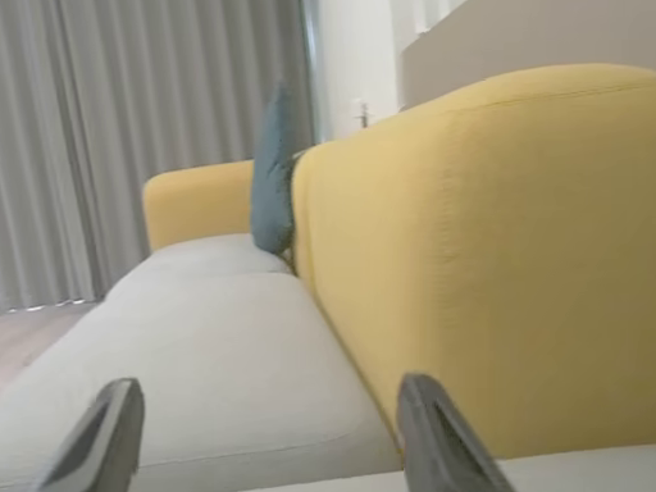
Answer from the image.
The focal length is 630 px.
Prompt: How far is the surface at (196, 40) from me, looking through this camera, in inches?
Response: 148.6 in.

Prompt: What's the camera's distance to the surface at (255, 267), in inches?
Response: 72.3 in.

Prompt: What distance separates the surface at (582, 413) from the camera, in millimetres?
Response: 615 mm.

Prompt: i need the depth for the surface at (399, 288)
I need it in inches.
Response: 26.3 in.

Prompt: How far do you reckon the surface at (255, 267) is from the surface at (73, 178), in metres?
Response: 2.338 m.

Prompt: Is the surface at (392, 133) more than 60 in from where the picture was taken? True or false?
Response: False.

